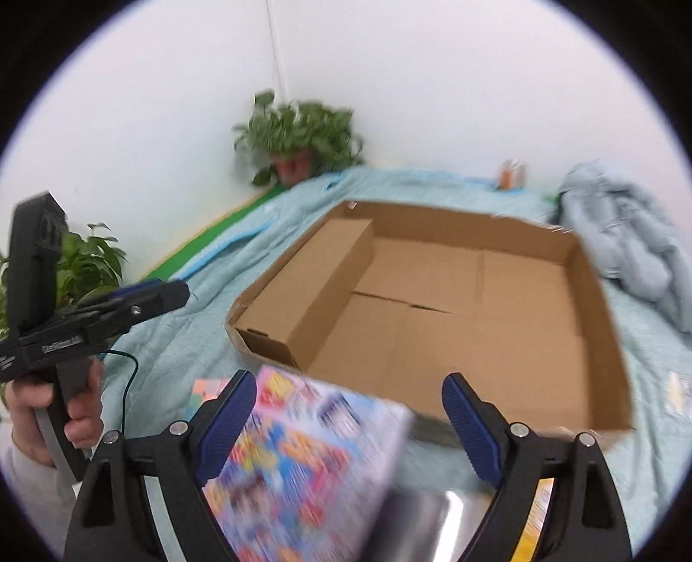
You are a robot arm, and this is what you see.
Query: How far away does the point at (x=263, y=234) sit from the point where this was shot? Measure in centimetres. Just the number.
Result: 53.6
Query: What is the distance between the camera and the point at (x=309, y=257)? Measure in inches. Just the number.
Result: 14.7
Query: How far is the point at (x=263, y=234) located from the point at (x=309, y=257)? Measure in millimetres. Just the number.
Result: 221
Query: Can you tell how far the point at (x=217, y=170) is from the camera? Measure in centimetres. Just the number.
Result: 74.7
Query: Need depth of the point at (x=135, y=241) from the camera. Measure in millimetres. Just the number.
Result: 560
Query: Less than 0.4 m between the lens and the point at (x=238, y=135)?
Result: No
